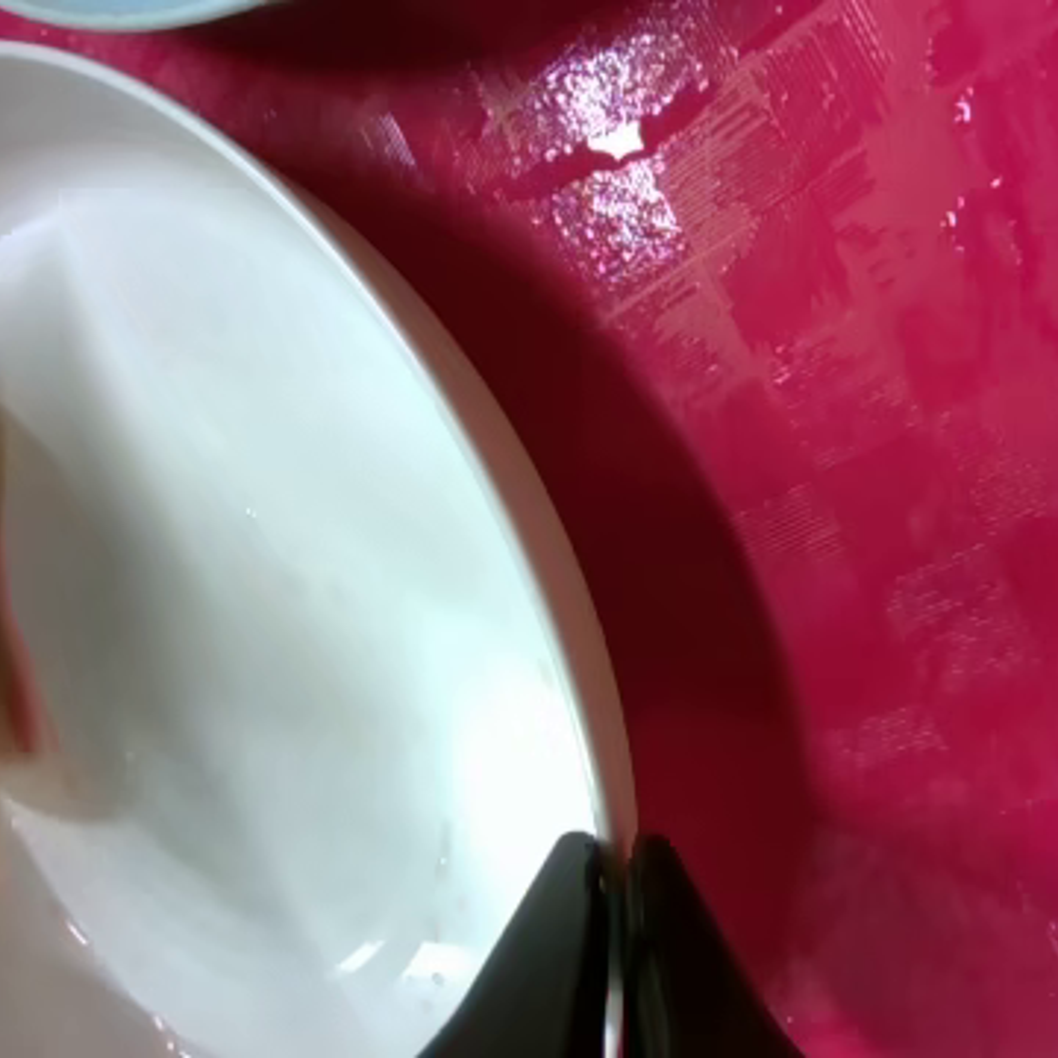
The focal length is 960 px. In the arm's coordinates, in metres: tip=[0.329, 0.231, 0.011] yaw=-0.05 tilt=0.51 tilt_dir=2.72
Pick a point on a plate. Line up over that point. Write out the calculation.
Plate: at (318, 680)
Spot straight below the gripper: (689, 788)
Offset right in the picture ≈ -0.054 m
Offset up in the picture ≈ 0.004 m
Picture right, in the arm's axes = (cos(yaw), sin(yaw)) = (cos(-0.05), sin(-0.05)) = (0.999, -0.050)
Picture up, in the arm's axes = (-sin(yaw), cos(yaw)) = (0.050, 0.999)
Move = offset right × picture right + offset up × picture up = -0.054 × (0.999, -0.050) + 0.004 × (0.050, 0.999) = (-0.054, 0.007) m
Target = tip + move = (0.329, 0.231) + (-0.054, 0.007) = (0.275, 0.238) m
Distance to move = √((-0.054)² + 0.007²) = 0.054 m
Already lined up (within 0.02 m)? 0.054 ≥ 0.02, so no
